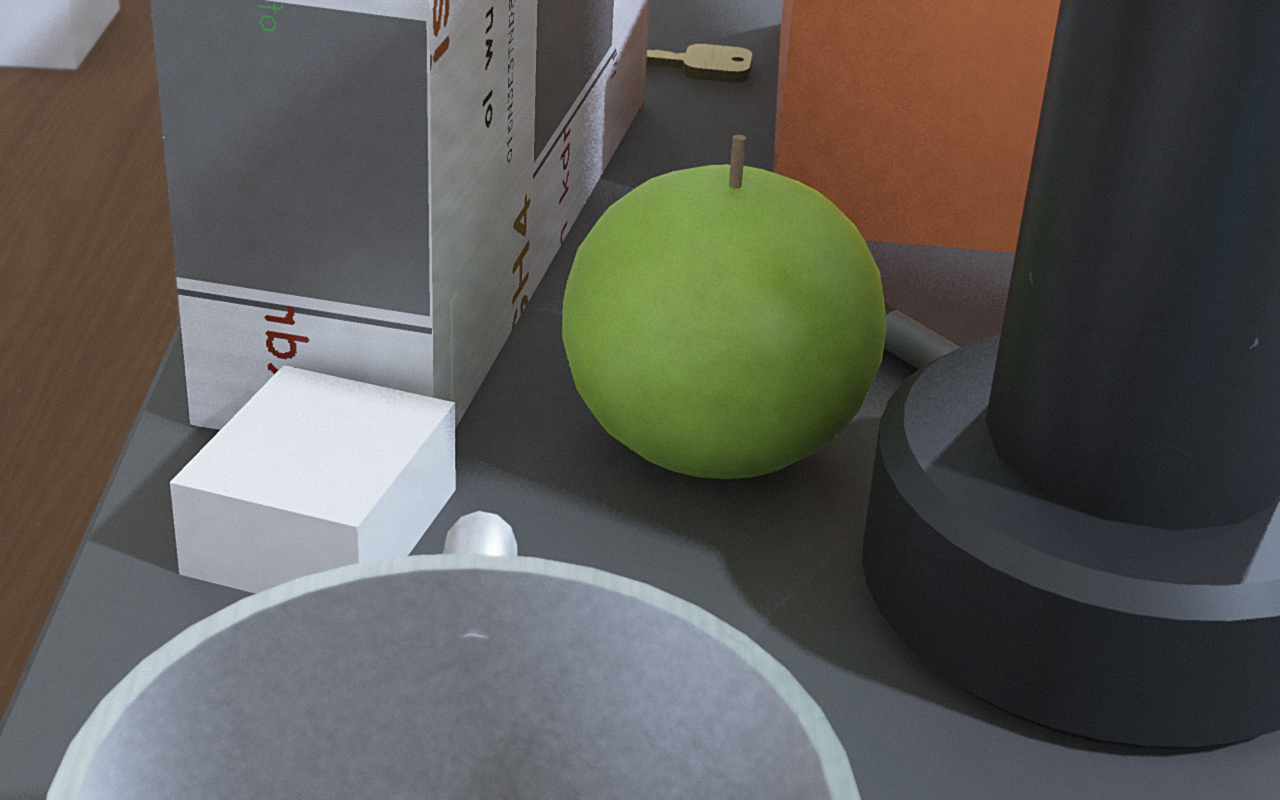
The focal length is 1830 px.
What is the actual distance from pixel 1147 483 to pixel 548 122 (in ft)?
0.585

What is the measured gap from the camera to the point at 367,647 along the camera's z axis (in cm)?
22.5

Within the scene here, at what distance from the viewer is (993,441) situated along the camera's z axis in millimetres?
327

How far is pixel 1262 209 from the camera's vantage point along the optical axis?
275mm

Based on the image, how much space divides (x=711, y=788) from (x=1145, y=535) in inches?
4.46

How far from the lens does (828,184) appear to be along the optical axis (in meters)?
0.463

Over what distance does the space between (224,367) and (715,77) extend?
233 mm

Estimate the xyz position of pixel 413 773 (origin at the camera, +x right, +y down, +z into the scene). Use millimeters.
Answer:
(-30, 49, 239)

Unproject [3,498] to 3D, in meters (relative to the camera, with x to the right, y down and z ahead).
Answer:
(-0.514, 0.080, 1.478)

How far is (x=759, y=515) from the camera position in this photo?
0.365 meters

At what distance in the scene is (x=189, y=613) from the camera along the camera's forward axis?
330mm

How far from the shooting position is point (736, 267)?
339 millimetres

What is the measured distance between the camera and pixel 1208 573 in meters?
0.297

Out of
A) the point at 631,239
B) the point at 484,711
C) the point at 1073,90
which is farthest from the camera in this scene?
the point at 631,239

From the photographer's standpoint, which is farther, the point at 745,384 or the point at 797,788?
the point at 745,384

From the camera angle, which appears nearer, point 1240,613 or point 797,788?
point 797,788

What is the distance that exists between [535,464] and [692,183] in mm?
67
